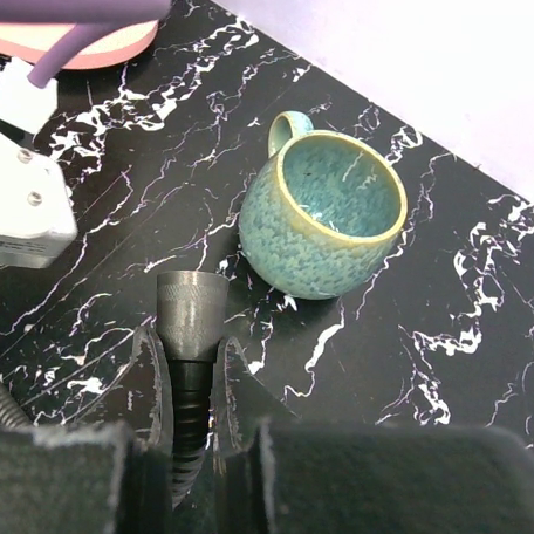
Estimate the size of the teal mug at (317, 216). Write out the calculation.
Actual size ≈ 11.6 cm
Endpoints: (282, 291), (354, 140)
Apparent size = √((354 - 282)² + (291 - 140)²) = 167 px
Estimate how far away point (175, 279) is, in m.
0.130
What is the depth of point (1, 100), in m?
0.169
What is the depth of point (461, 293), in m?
0.387
